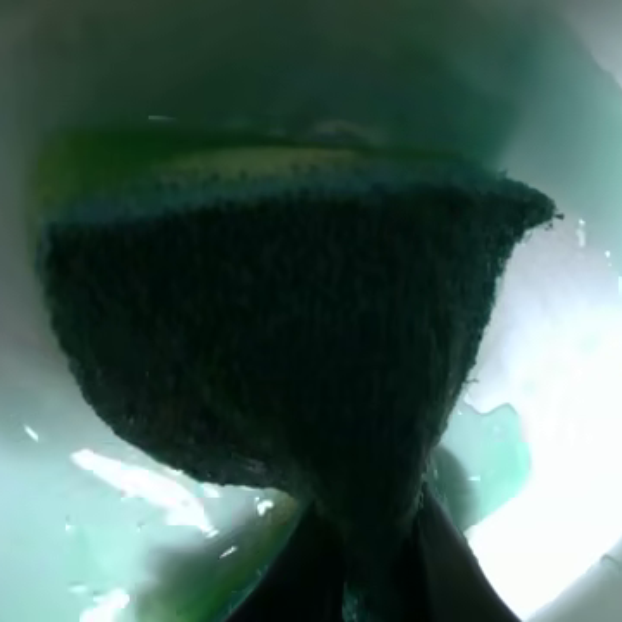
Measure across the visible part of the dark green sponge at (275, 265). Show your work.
True size ≈ 5.8 cm
Edge pixels: (208, 481), (314, 143)
Size in the image = √((314 - 208)² + (481 - 143)²) = 354 px
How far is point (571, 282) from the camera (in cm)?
10.6
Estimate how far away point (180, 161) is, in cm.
7.7
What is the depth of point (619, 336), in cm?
11.4
